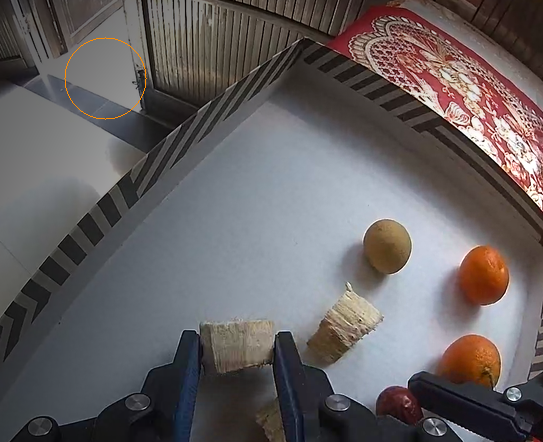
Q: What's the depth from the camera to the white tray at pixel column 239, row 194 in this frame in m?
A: 0.163 metres from the camera.
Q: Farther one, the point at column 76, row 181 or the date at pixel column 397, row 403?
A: The point at column 76, row 181, I'd say.
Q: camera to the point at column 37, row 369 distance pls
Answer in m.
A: The depth is 0.105 metres.
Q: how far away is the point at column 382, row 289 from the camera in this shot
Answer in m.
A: About 0.153 metres.
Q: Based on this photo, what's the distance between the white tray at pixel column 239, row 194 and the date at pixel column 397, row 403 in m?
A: roughly 0.122 metres
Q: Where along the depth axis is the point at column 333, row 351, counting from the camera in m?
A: Roughly 0.114 metres.
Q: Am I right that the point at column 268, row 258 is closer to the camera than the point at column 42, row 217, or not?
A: Yes.
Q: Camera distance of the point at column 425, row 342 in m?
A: Approximately 0.144 metres.
